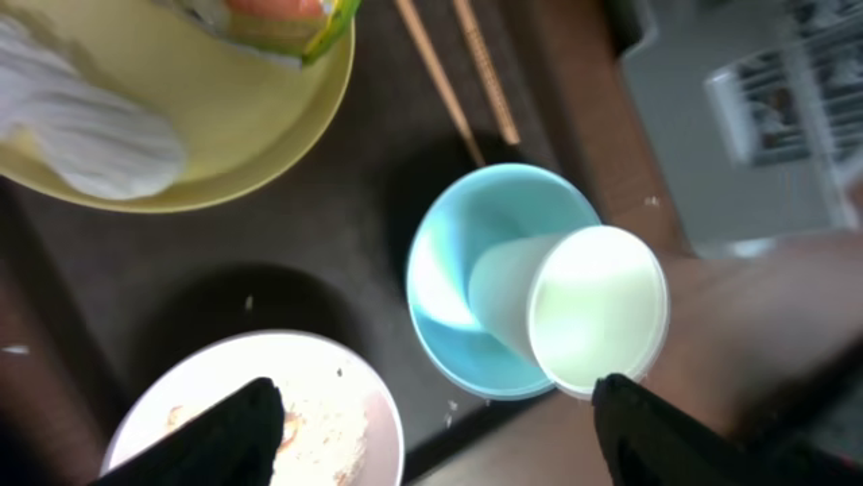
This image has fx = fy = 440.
Question: Which horizontal direction in the frame leads the light blue bowl @ (x=510, y=201) to the plate @ (x=250, y=108)?
Answer: left

Question: The cup must be brought in line with the gripper. Does it move left or right in the image?
Answer: left

Question: Gripper should close in on the plate @ (x=250, y=108). Down or up in the image?
Answer: up

Question: Which way, up or down in the image, would the light blue bowl @ (x=510, y=201) have to slide to end up at the cup?
Answer: down

